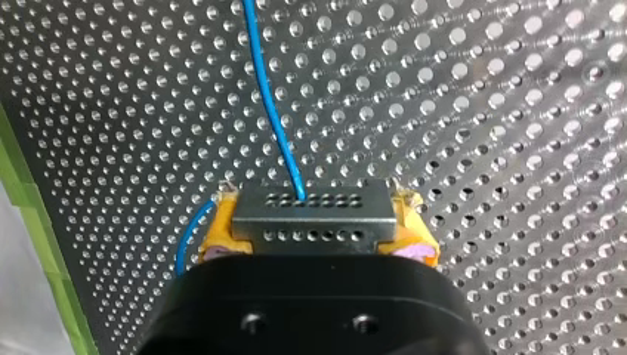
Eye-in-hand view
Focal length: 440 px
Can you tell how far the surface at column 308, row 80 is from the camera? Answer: 30.1 centimeters
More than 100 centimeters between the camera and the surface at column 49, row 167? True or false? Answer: False
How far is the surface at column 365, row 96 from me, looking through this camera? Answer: 29.1 centimeters
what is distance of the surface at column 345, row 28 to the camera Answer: 27.9 centimeters
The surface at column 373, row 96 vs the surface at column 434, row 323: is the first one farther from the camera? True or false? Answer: True
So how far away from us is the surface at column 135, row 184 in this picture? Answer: 39.4 centimeters
